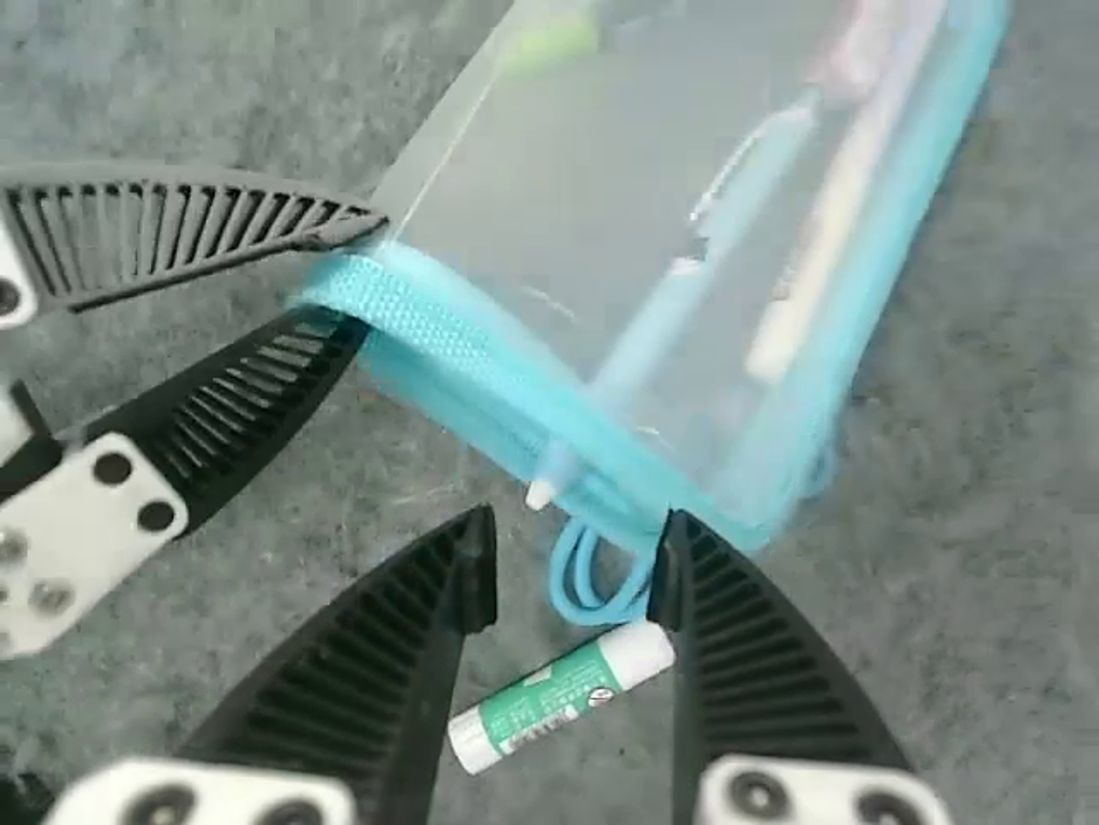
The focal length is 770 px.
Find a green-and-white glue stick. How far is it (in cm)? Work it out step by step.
Pixel: (553, 696)
Edge pixels: (544, 665), (574, 719)
Size in pixels = √((574 − 544)² + (719 − 665)²) = 62 px
Physical size ≈ 2.0 cm
Depth = focal length × physical size ÷ size in pixels = 770 × 2.0 ÷ 62 = 24.8 cm
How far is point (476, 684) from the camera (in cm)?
27.3
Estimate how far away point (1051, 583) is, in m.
0.291
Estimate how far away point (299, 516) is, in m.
0.255
